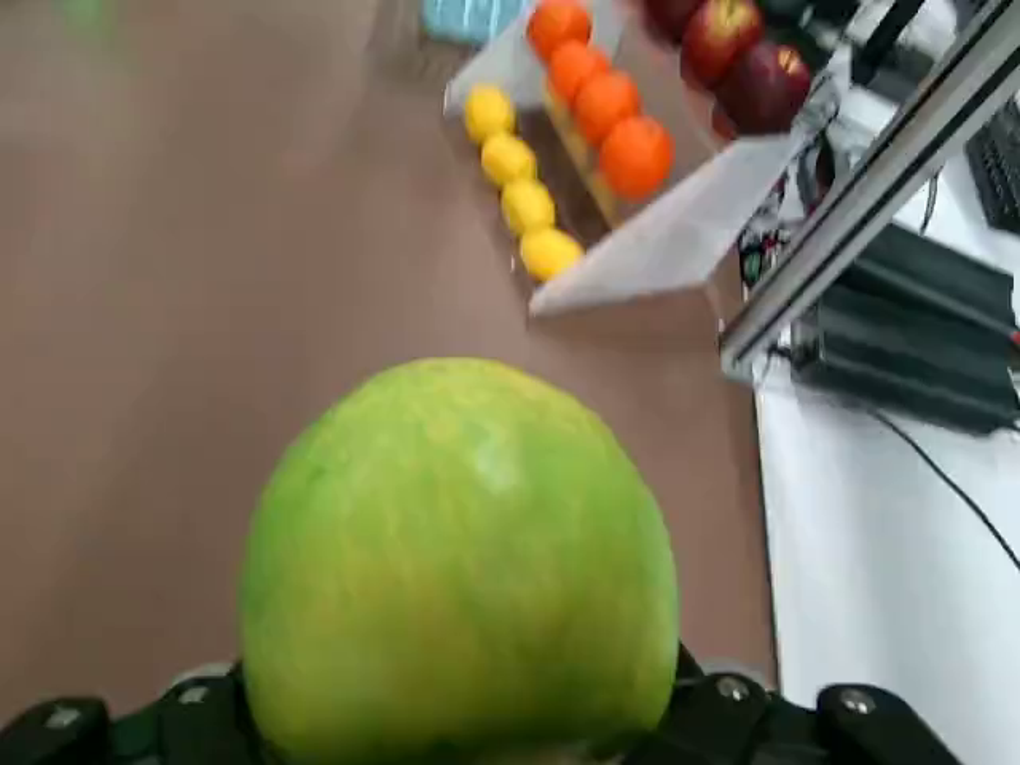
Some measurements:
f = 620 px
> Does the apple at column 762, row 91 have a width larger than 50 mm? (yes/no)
yes
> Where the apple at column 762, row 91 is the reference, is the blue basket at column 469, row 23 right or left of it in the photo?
left
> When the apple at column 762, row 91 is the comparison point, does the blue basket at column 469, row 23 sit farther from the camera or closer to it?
farther
